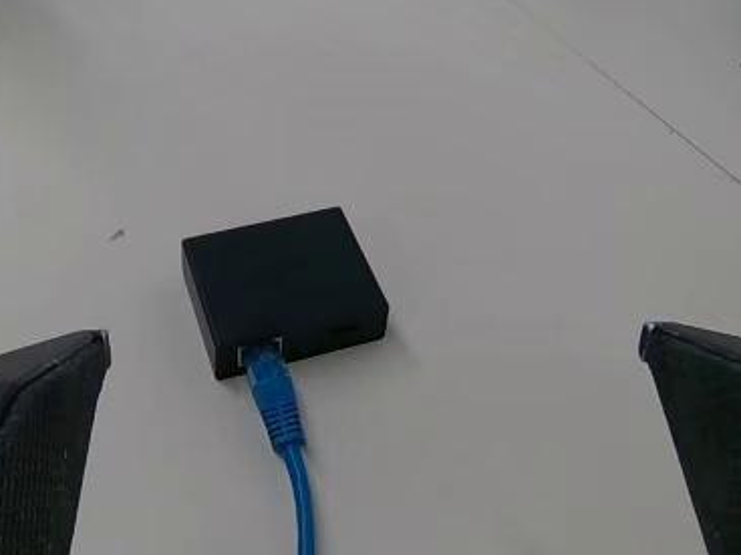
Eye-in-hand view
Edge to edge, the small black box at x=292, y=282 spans 2in.
